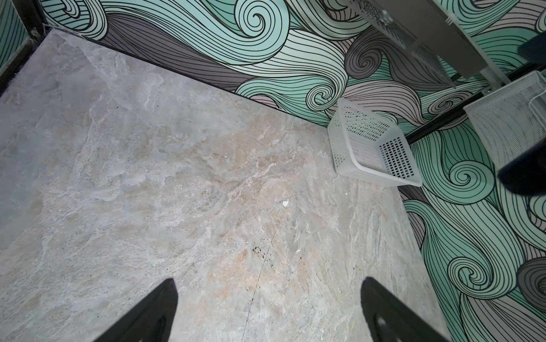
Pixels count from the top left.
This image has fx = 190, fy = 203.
In terms of distance to the camera, which is greater: the spot at pixel column 376, row 306 or the spot at pixel column 51, row 49?
spot at pixel column 51, row 49
Work out how far the spot at pixel column 65, row 210 is from the camera's viewpoint. In cm, please. Number only.
30.4
Work out how far the spot at pixel column 53, row 238 is from the camera's viewpoint. In cm, please. Number only.
28.5
Estimate the distance between the camera and the spot at pixel column 311, row 170. In cm, please. Number only.
60.2
What's the distance from my viewpoint to the spot at pixel column 164, row 85 (cm)? Number only.
47.9
For this image, determine the depth of the spot at pixel column 467, row 16. In cm, please. Number only.
46.2
How distant is the spot at pixel column 311, row 170 from the spot at pixel column 65, row 210 (cm)? Number only.
55.0
Report the point-to-point distance between the spot at pixel column 376, row 306 and the spot at pixel column 51, row 49. In cm, please. Number only.
65.3
